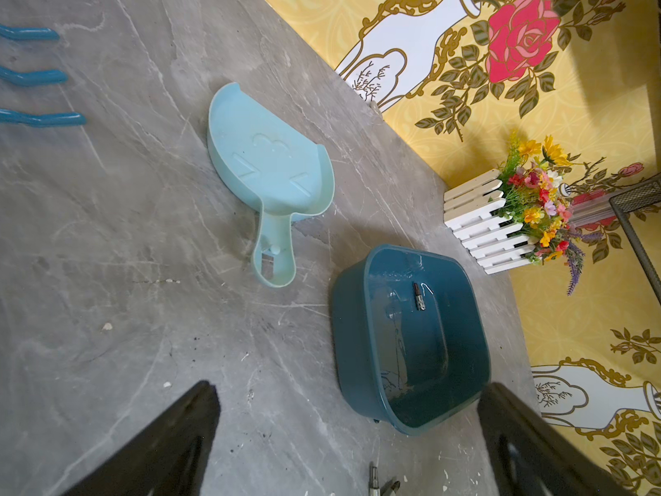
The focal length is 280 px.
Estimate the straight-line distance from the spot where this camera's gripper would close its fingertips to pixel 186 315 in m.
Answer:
0.159

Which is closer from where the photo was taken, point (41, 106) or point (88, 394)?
point (88, 394)

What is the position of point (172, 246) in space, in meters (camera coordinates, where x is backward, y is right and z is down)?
(-0.218, -0.119, -0.001)

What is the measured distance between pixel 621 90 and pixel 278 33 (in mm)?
612

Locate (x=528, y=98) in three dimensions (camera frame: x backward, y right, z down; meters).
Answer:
(-0.502, 0.379, -0.267)

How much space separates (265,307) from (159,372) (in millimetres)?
87

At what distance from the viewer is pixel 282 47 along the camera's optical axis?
381 millimetres

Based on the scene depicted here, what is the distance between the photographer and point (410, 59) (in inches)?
18.17

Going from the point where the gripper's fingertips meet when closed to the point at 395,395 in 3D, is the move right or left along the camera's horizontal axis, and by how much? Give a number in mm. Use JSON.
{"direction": "right", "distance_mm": 73}

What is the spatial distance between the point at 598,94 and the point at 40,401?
2.636ft

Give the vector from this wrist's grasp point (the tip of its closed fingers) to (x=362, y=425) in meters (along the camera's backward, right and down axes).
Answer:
(-0.191, 0.028, 0.123)

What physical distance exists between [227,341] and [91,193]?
0.133 meters

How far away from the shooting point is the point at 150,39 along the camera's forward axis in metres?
0.253

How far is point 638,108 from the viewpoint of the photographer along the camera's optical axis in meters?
0.493

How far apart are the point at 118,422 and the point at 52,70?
21.9 centimetres

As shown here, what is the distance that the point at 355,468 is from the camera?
0.268m

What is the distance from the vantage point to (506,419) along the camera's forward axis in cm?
7.9

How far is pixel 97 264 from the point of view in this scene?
0.185 metres

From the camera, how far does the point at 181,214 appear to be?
0.228 metres

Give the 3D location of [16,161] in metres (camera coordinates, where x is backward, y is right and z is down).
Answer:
(-0.174, -0.187, -0.048)

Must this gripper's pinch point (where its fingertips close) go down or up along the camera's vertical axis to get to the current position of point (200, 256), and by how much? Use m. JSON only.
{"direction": "up", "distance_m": 0.042}

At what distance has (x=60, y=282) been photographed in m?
0.172

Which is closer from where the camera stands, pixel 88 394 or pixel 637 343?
pixel 88 394

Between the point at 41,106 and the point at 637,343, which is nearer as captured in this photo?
the point at 41,106

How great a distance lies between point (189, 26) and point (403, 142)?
405 millimetres

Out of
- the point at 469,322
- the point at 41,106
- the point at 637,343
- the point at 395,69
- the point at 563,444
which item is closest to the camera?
the point at 563,444

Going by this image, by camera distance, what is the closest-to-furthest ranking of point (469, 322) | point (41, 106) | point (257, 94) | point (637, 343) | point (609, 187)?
point (41, 106) → point (257, 94) → point (469, 322) → point (637, 343) → point (609, 187)
